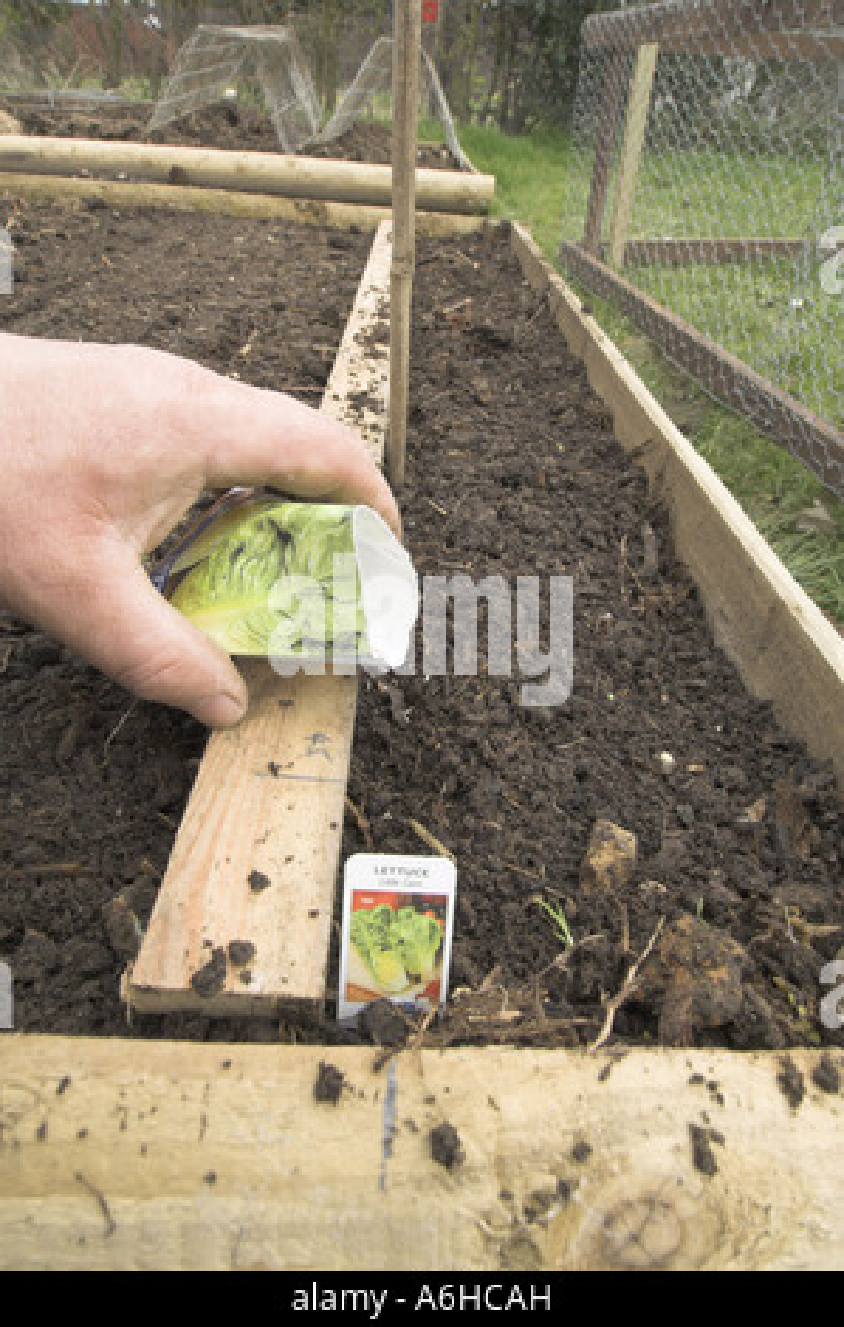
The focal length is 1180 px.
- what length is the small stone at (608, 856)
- 49mm
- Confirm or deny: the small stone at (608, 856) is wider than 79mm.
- no
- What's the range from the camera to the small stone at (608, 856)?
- 841mm
